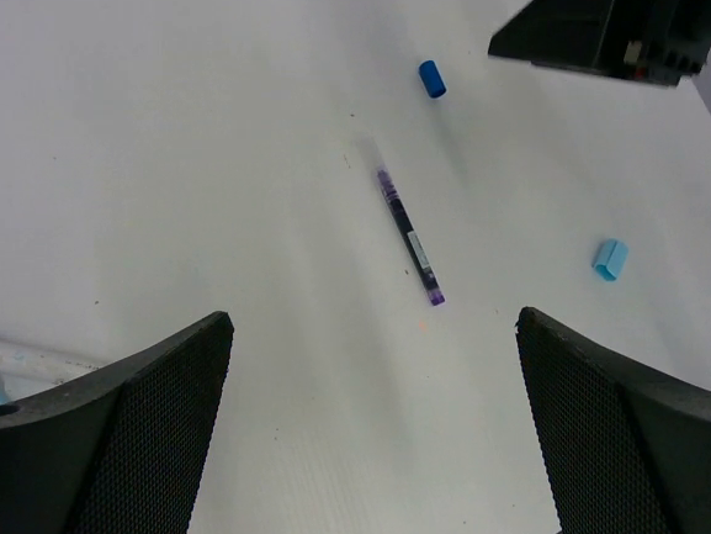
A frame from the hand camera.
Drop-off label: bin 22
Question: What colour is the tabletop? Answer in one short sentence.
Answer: The tabletop is white.

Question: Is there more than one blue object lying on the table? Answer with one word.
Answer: Yes

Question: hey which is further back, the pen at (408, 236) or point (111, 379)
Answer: The pen at (408, 236)

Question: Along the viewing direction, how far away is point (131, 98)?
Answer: About 32.4cm

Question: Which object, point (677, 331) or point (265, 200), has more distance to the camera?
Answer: Point (677, 331)

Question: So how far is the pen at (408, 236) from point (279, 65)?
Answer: About 16.9cm

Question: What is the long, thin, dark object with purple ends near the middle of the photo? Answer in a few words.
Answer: A pen or marker

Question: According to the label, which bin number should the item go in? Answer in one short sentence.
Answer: The item should go in bin 22.

